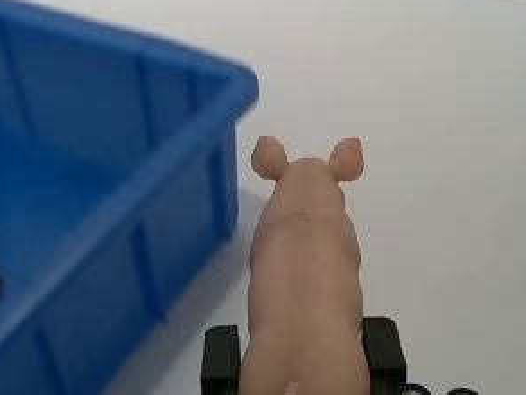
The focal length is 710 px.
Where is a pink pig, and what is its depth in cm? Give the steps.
Location: (302, 245)
Endpoints: (248, 313), (361, 313)
Span in pixels = 361 - 248 = 113 px
Physical span: about 2.7 cm
Depth = focal length * physical span / span in pixels = 710 * 2.7 / 113 = 17.0 cm
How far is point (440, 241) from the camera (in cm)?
29.6
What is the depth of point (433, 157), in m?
0.339
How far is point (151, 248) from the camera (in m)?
0.234
